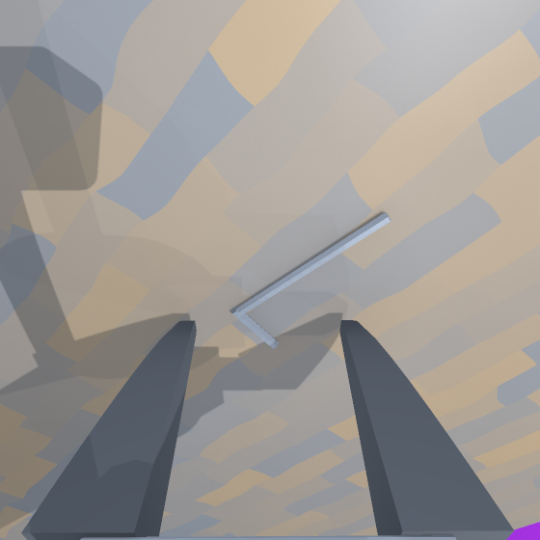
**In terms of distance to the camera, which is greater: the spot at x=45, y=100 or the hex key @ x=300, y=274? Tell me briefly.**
The hex key @ x=300, y=274, by depth.

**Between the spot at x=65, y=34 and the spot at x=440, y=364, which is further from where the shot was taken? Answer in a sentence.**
The spot at x=440, y=364 lies farther out.

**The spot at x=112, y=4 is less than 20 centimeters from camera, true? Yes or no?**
yes

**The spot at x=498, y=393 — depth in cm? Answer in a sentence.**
The camera is 20.0 centimeters from the spot at x=498, y=393.

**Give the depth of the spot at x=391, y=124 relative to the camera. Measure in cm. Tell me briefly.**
Roughly 12.0 centimeters from the viewpoint.

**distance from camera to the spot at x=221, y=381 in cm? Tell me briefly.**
About 19.3 centimeters.

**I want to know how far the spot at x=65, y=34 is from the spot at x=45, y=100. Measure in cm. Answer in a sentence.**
They're about 2.1 centimeters apart.

